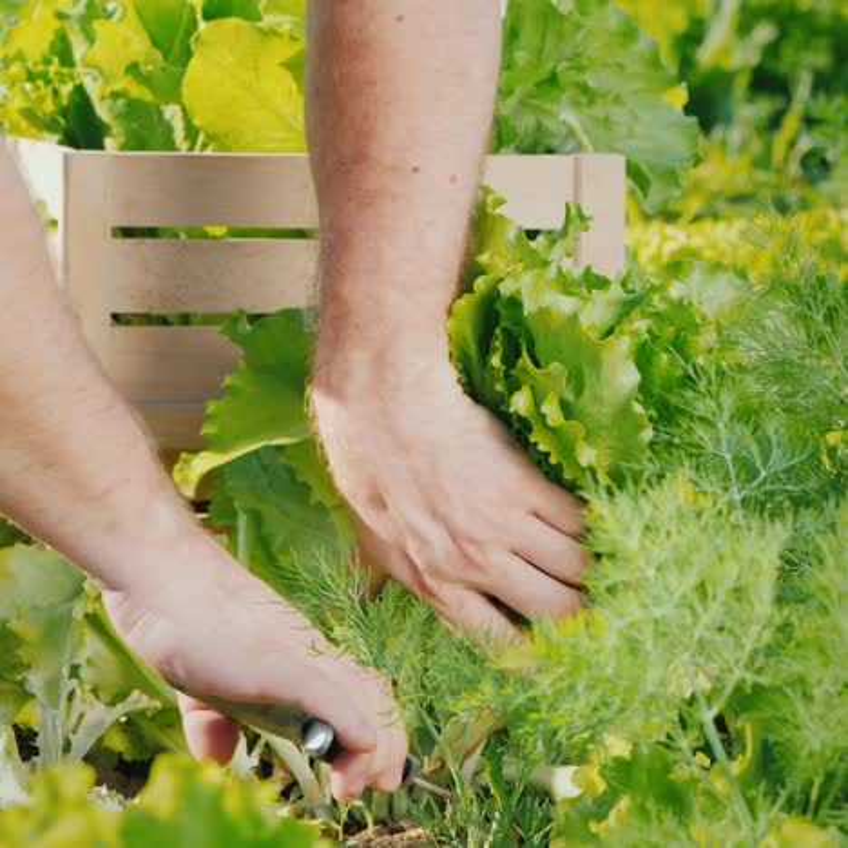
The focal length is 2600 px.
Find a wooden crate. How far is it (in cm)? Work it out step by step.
Pixel: (236, 261)
Edge pixels: (62, 278), (622, 191)
Size in pixels = √((622 − 62)² + (278 − 191)²) = 567 px
Real size ≈ 36.7 cm
Depth = focal length × real size ÷ size in pixels = 2600 × 36.7 ÷ 567 = 168.3 cm
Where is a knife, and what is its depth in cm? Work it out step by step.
Pixel: (292, 729)
Edge pixels: (202, 696), (415, 772)
Size in pixels = √((415 − 202)² + (772 − 696)²) = 226 px
Real size ≈ 11.2 cm
Depth = focal length × real size ÷ size in pixels = 2600 × 11.2 ÷ 226 = 128.8 cm
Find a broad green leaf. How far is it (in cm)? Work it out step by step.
Pixel: (256, 395)
Edge pixels: (189, 495), (301, 314)
Size in pixels = √((301 − 189)² + (495 − 314)²) = 213 px
Real size ≈ 13.0 cm
Depth = focal length × real size ÷ size in pixels = 2600 × 13.0 ÷ 213 = 158.7 cm
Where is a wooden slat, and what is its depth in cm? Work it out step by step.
Pixel: (287, 189)
Edge pixels: (73, 156), (569, 189)
Size in pixels = √((569 − 73)² + (189 − 156)²) = 497 px
Real size ≈ 32.1 cm
Depth = focal length × real size ÷ size in pixels = 2600 × 32.1 ÷ 497 = 167.9 cm
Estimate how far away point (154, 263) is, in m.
1.692
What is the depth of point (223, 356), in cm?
172.2
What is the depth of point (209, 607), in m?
1.286
